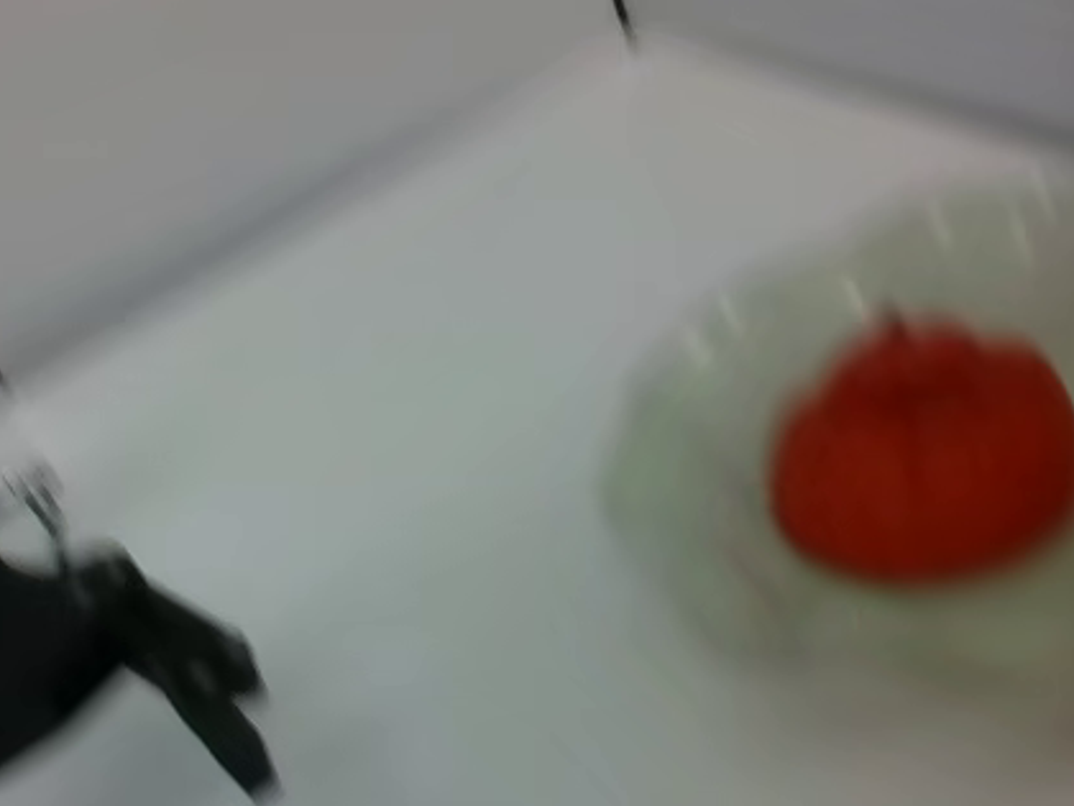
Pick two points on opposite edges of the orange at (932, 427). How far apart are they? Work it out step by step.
Real size ~ 7.6 cm
Opposite edges: (916, 584), (944, 319)
Size in the image = sqrt((944 - 916)**2 + (584 - 319)**2) = 266 px
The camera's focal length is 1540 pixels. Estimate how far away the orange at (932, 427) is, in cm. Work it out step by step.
Distance from the camera = focal length * real size / size in the image = 1540 * 7.6 / 266 = 44.0 cm
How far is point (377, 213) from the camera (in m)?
0.834
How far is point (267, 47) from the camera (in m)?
0.820
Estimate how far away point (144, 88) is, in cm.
80.9
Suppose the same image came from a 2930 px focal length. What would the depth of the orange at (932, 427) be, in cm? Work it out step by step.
Distance from the camera = focal length * real size / size in the image = 2930 * 7.6 / 266 = 83.7 cm
